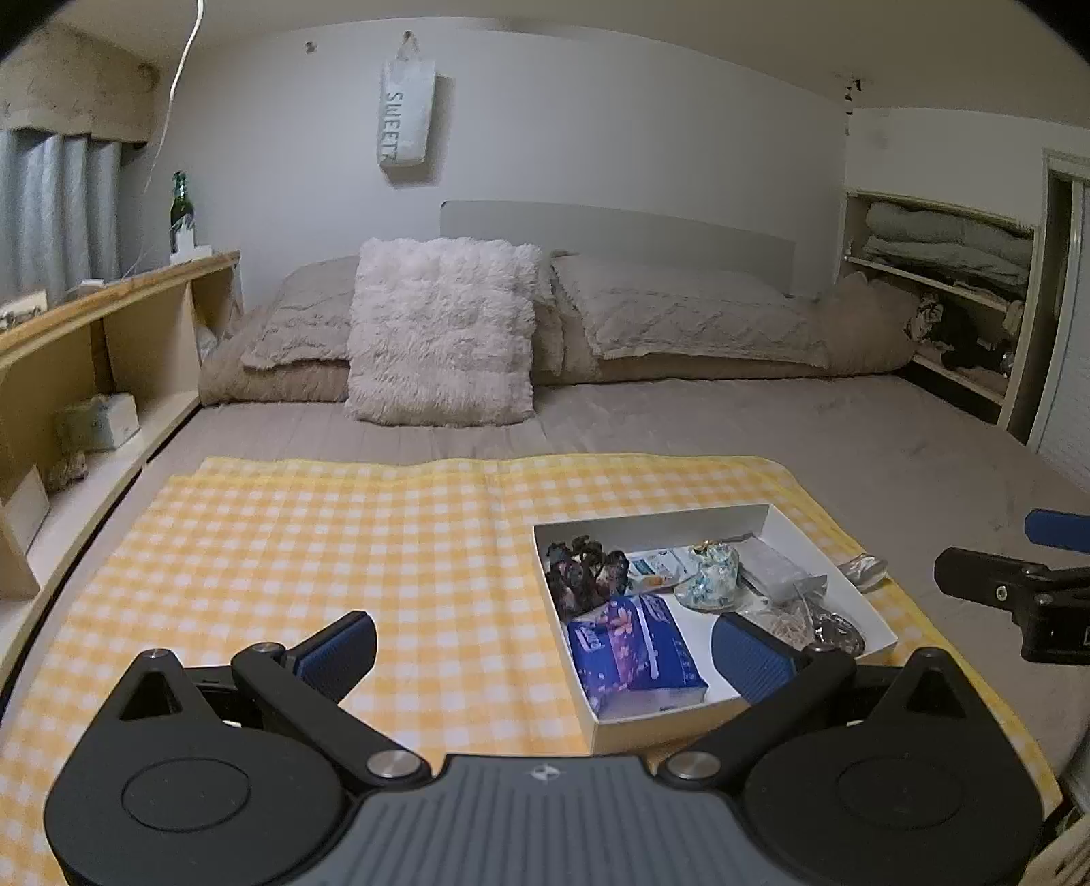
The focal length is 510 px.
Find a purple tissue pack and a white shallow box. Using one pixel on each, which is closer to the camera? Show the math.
Purple tissue pack: pixel (633, 662), depth ~ 37.6 cm
White shallow box: pixel (672, 527), depth ~ 59.5 cm
Comparison: 37.6 < 59.5
Closer to the camera: purple tissue pack
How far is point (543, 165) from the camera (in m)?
1.164
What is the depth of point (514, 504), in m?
0.691
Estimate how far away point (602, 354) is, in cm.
108.2
